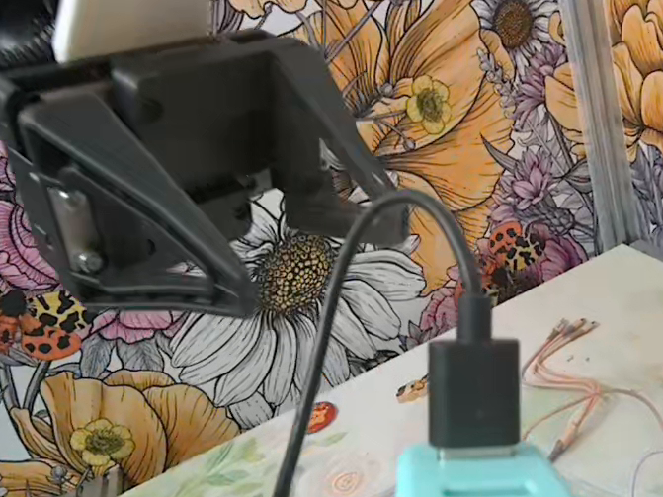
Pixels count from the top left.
pixel (91,51) distance from lens = 254 millimeters
Distance (pixel (379,284), pixel (638,47)) = 427 millimeters
depth of pixel (379,284) = 875 millimeters
